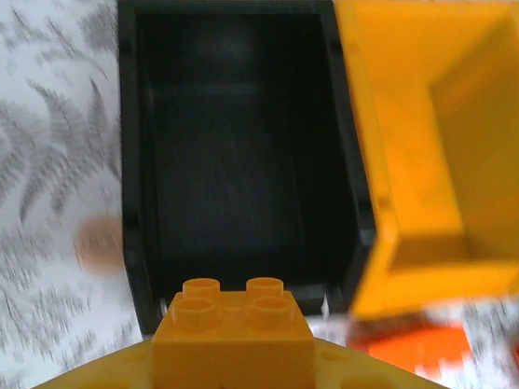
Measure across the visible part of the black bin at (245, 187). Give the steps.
Real span ≈ 11.8 cm
Opposite edges: (123, 167), (362, 161)
Span in pixels = √((362 − 123)² + (167 − 161)²) = 239 px
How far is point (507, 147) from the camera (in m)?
0.23
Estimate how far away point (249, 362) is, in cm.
6.5
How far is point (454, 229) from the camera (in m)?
0.26
